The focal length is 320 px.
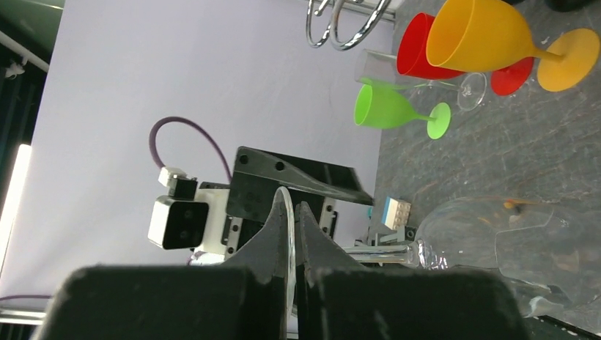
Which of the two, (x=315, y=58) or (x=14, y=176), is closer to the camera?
(x=315, y=58)

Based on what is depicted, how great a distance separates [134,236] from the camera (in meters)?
0.842

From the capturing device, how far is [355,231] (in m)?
0.963

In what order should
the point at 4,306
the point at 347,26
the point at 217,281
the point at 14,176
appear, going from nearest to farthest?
1. the point at 217,281
2. the point at 4,306
3. the point at 347,26
4. the point at 14,176

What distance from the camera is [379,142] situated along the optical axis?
100.0cm

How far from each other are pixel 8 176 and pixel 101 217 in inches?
76.93

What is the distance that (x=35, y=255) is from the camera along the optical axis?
79.2 centimetres

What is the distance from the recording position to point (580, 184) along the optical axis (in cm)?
35.1

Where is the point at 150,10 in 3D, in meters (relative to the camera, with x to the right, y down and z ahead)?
(-0.421, -0.448, 0.879)

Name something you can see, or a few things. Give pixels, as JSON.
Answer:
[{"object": "clear wine glass", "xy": [493, 247]}]

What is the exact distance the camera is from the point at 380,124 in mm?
598

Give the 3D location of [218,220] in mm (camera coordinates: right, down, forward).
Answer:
(-74, 46, 285)

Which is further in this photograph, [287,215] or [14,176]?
[14,176]

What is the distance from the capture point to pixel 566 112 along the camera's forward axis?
0.381 m

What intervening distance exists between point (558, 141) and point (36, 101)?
114.02 inches

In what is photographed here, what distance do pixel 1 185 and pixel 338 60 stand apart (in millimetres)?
2419

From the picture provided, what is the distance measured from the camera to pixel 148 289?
32 mm

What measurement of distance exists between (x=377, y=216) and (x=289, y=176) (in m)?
0.649
